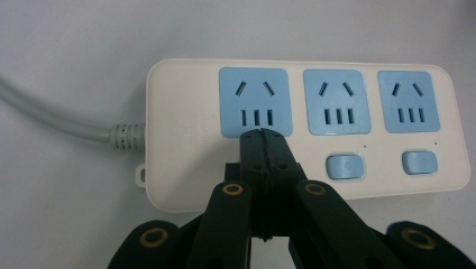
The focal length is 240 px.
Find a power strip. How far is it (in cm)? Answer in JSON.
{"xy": [364, 117], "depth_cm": 12.4}
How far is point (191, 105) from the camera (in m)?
0.11
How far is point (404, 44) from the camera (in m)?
0.17
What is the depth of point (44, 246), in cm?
12.0
